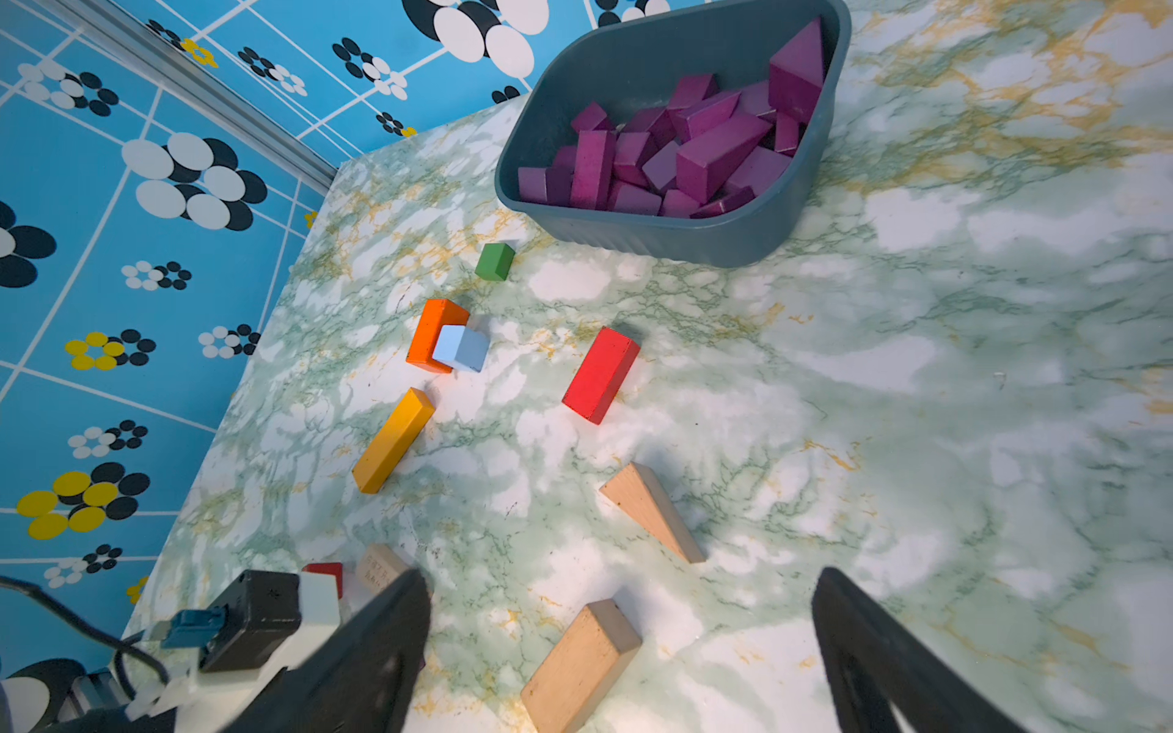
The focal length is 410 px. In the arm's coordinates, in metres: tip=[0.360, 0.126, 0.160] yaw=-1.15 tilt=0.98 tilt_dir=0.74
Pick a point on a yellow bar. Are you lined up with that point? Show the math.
Yellow bar: at (393, 439)
Spot straight below the gripper: (731, 581)
Gap right in the picture ~ -0.275 m
Gap up in the picture ~ 0.098 m
Picture right, in the arm's axes = (cos(yaw), sin(yaw)) = (cos(-1.15), sin(-1.15)) = (0.408, -0.913)
Picture up, in the arm's axes = (-sin(yaw), cos(yaw)) = (0.913, 0.408)
Move = gap right * picture right + gap up * picture up = -0.275 * (0.408, -0.913) + 0.098 * (0.913, 0.408) = (-0.023, 0.291) m
Goal = tip + move = (0.360, 0.126) + (-0.023, 0.291) = (0.337, 0.417) m
Distance to move = sqrt((-0.023)**2 + 0.291**2) = 0.292 m
Lined up (within 0.02 m)? 0.292 >= 0.02, so no
